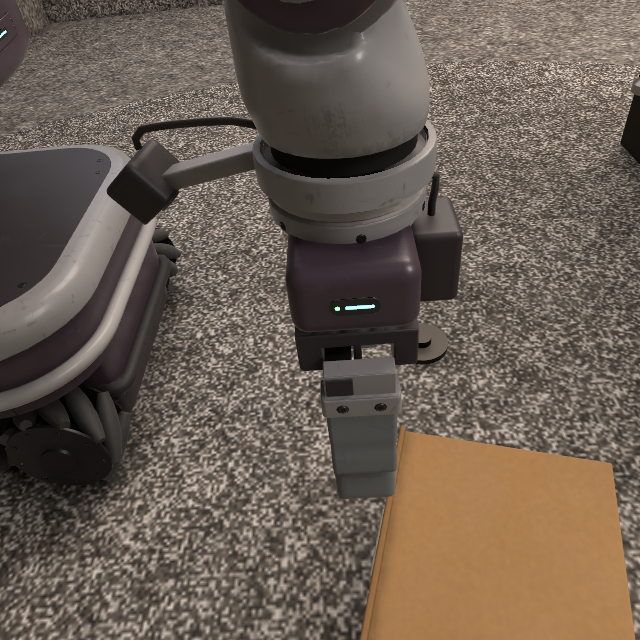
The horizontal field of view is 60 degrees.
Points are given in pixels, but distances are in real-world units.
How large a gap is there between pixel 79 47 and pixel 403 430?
210.6 cm

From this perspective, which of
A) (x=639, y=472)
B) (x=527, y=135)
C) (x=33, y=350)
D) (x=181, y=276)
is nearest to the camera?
(x=33, y=350)

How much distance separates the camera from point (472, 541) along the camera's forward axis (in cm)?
41.5

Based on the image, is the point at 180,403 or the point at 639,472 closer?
the point at 639,472

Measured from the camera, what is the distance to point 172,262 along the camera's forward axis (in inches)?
33.05

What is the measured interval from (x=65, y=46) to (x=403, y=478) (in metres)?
2.200

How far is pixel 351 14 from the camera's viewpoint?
15.2 centimetres

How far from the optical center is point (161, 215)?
1.070 meters

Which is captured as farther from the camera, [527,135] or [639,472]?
[527,135]

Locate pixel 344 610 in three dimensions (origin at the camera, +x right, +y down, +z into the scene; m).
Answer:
(0.023, 0.268, 0.510)

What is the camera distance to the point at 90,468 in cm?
60.4

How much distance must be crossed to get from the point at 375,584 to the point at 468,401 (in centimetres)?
32.6

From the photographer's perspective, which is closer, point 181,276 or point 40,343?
point 40,343

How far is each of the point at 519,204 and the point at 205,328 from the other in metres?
0.590

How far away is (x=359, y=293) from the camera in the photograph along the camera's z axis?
0.654ft

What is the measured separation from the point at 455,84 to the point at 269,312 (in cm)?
93.7

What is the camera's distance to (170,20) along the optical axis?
2.182m

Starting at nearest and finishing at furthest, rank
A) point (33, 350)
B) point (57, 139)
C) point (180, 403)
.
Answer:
point (33, 350)
point (180, 403)
point (57, 139)

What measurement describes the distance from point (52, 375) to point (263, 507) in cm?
25.4

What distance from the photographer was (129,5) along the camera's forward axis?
7.526 feet

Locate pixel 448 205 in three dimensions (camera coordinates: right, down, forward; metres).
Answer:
(0.055, -0.049, 0.237)

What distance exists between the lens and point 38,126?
1.477 metres

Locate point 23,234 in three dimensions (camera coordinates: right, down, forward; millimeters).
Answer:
(-312, -90, 582)
